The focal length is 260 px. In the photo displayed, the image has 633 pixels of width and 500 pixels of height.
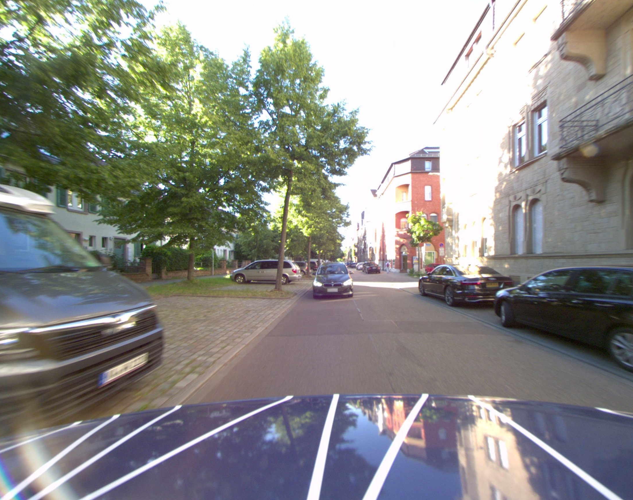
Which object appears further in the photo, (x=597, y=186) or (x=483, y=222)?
(x=483, y=222)

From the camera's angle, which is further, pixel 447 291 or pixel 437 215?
pixel 437 215

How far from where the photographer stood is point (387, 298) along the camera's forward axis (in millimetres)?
11921

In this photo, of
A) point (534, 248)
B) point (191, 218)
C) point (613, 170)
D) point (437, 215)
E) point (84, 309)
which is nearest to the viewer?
point (84, 309)

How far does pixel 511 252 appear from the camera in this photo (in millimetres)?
10636

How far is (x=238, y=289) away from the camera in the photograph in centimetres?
1602

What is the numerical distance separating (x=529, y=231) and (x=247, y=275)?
1602 centimetres

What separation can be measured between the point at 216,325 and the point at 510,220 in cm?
1208

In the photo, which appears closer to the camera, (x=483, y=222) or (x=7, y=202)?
(x=7, y=202)

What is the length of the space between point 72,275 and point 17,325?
1299mm

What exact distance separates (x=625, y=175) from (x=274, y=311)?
10588mm

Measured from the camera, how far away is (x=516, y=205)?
1042 centimetres

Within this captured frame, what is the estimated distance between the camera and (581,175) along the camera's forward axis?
22.2ft

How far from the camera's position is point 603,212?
22.2ft

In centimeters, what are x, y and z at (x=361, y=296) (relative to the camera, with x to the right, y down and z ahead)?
(229, 227, 1265)

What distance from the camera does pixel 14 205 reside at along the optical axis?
3631 mm

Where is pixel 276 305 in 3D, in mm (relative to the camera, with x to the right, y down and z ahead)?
(-1484, 2186, 10250)

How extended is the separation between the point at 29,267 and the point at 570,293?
7.44 meters

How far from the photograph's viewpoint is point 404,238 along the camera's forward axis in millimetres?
33875

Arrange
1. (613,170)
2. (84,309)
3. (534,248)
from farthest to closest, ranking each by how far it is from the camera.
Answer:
(534,248)
(613,170)
(84,309)

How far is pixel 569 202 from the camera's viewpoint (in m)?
7.86

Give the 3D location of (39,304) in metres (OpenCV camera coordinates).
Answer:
(-2.39, 0.48, 2.48)

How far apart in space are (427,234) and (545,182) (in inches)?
722
